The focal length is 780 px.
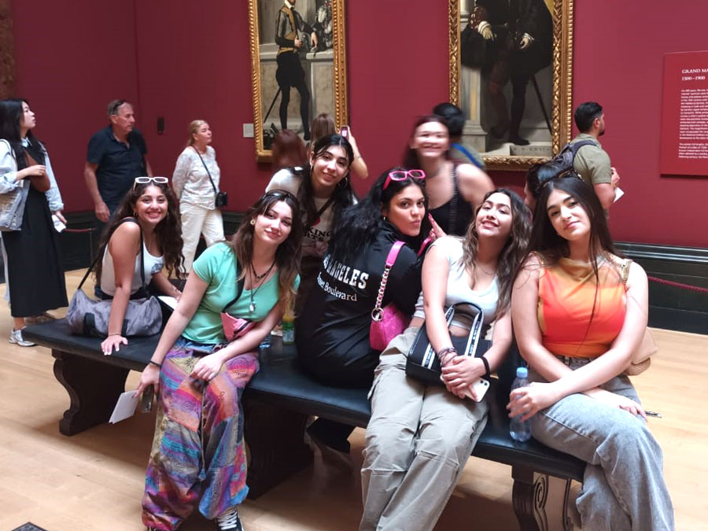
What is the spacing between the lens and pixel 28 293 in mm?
6570

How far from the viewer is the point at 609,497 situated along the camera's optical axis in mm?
2655

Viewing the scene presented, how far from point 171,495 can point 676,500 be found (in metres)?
2.28

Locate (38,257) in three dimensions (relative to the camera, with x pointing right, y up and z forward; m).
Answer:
(-2.61, 0.07, 6.57)

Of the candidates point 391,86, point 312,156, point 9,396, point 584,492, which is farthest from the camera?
point 391,86

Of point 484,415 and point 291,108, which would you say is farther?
point 291,108

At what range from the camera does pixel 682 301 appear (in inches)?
269

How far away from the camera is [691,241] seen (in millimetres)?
6830

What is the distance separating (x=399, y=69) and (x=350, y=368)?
18.2 ft

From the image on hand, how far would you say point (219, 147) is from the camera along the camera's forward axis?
33.3 ft

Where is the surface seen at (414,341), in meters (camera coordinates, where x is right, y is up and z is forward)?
(0.25, -0.31, 3.15)

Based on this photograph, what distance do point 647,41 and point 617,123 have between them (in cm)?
74

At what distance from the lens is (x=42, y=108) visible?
9.81 m

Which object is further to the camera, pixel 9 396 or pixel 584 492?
pixel 9 396

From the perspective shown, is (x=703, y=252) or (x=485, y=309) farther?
(x=703, y=252)

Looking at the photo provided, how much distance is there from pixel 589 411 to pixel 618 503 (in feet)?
1.06

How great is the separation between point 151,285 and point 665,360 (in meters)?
3.64

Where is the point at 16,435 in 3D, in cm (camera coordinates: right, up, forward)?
(-193, -98, 454)

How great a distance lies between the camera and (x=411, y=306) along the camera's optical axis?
3442mm

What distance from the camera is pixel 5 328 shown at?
7.03 metres

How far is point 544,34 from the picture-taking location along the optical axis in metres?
7.21

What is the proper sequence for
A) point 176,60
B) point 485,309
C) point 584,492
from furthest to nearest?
point 176,60
point 485,309
point 584,492

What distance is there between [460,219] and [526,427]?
1465 millimetres
